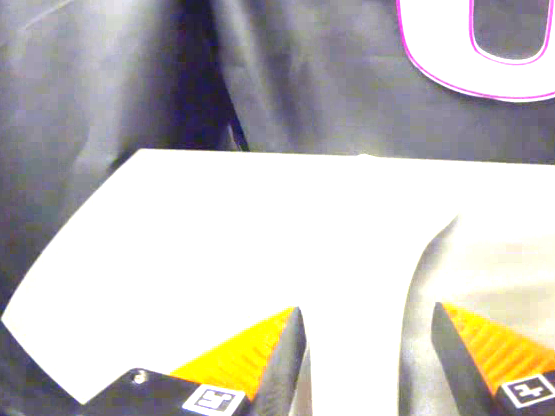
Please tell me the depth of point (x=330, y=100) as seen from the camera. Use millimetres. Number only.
498
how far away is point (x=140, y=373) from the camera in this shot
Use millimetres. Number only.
83
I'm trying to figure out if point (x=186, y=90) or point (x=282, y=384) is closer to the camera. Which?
point (x=282, y=384)
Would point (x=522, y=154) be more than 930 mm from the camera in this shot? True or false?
false
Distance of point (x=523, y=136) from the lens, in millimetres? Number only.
401
